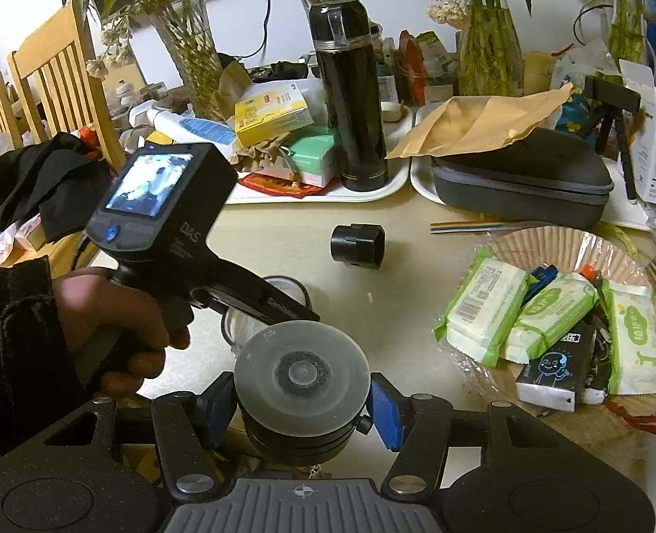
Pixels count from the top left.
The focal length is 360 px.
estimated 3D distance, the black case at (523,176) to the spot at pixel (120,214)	34 centimeters.
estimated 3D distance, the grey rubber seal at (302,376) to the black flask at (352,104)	34 centimeters.
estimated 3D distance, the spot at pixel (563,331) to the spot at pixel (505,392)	7 centimeters.
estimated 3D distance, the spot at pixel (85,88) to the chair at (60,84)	17 centimeters.
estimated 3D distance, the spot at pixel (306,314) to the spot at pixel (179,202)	12 centimeters.
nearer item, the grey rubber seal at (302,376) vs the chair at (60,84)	The grey rubber seal.
